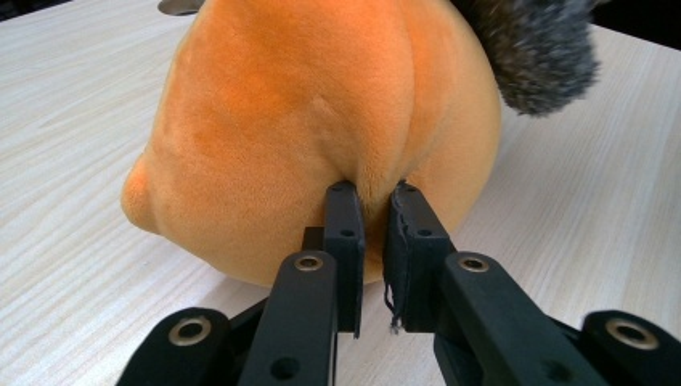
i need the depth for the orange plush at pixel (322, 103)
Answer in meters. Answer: 0.109 m
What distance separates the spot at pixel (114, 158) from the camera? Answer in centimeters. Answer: 20.9 cm
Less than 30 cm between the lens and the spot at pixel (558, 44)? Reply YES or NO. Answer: YES
